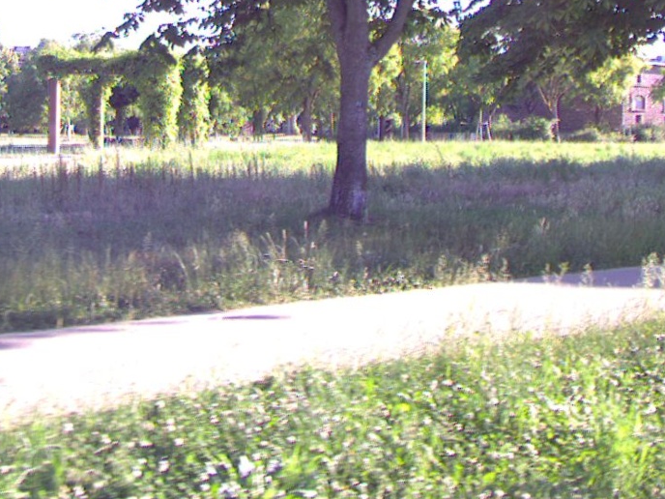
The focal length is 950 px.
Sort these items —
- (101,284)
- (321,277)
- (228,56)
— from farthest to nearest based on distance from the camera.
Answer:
(228,56) → (321,277) → (101,284)

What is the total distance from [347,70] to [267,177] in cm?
410

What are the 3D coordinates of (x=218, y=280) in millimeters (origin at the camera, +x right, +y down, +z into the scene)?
(-880, 242, 7496)

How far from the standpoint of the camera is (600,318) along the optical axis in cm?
655

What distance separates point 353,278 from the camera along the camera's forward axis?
819 cm

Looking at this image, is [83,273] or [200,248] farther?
[200,248]

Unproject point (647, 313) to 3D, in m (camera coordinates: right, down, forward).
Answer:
(2.03, 0.38, 7.18)

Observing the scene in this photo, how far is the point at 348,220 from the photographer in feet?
33.7

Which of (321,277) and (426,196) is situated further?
(426,196)

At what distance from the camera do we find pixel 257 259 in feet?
25.9

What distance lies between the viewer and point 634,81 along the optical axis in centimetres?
8626

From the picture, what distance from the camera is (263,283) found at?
301 inches

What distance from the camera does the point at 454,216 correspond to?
10.9 m

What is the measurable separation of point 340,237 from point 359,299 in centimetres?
196

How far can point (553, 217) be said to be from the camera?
11.2 metres

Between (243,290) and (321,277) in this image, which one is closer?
(243,290)

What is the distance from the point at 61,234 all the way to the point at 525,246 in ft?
14.9

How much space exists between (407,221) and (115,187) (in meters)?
4.09

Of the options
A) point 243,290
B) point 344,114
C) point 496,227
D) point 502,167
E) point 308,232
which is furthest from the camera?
point 502,167

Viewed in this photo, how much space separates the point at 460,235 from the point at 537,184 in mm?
7420

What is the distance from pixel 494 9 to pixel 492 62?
2.89ft

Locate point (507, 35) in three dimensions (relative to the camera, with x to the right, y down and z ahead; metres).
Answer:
(2.83, -3.44, 16.67)

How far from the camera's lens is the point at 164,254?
7995 mm
